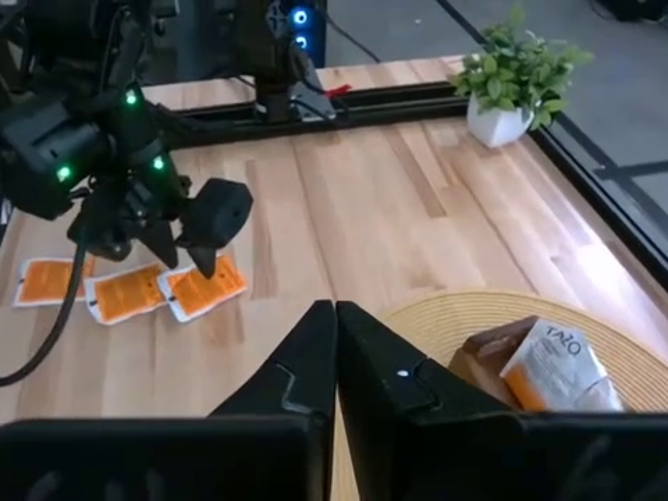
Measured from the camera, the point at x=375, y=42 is 277.4 cm away.
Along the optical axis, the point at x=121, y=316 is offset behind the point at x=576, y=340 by 8.0 cm.
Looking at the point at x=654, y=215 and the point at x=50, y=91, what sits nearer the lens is the point at x=50, y=91.
